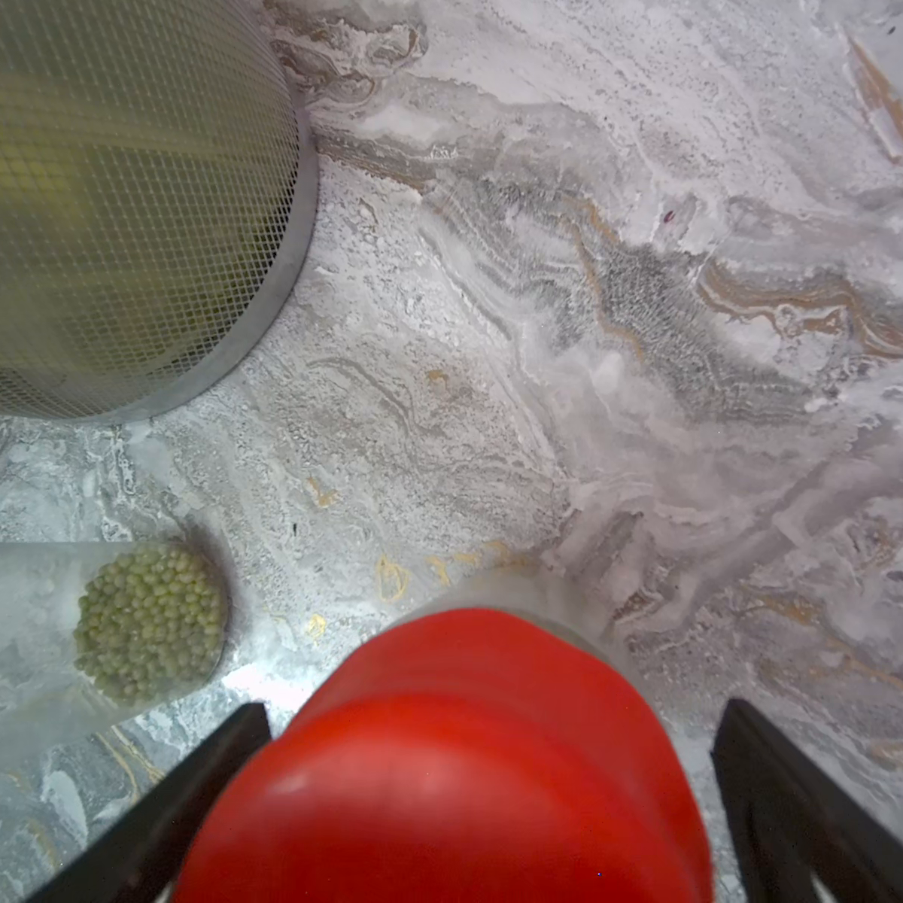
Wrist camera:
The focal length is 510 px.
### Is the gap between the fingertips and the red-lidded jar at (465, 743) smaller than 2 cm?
no

